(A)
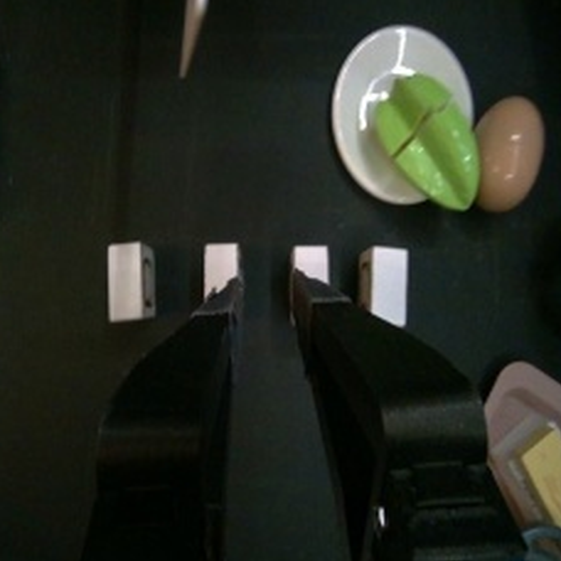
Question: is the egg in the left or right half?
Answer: right

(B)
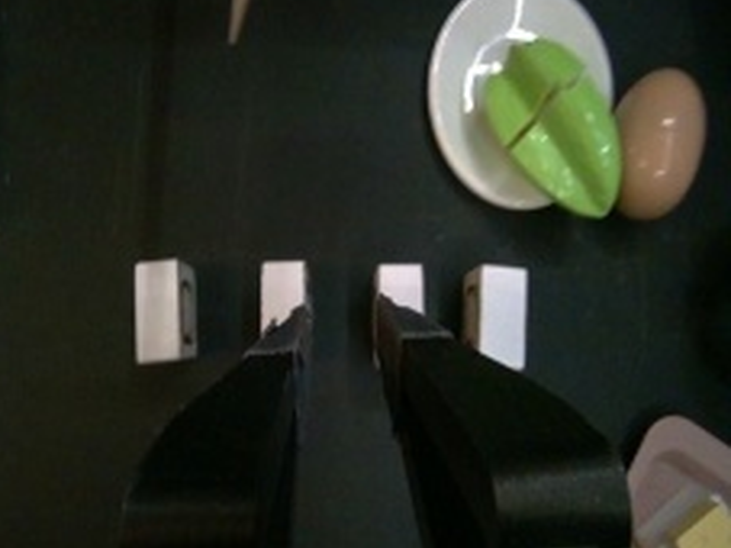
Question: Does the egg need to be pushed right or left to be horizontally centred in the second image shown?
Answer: left

